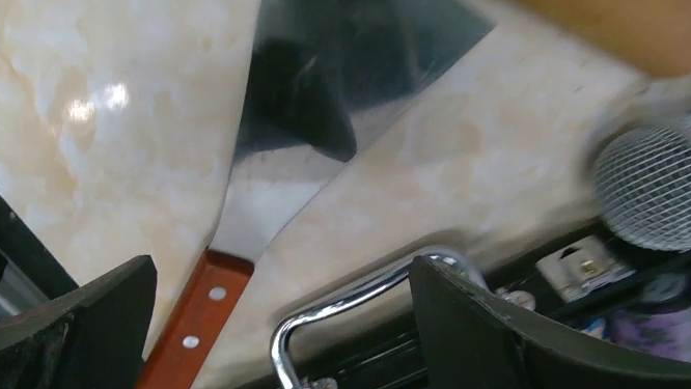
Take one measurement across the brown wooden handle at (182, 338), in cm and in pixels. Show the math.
Real size: about 2.4 cm
Edges: (164, 329), (208, 352)
Apparent size = sqrt((208 - 164)^2 + (352 - 329)^2) = 50 px
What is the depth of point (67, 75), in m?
0.149
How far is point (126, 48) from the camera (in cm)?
14.7
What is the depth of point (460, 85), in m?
0.170
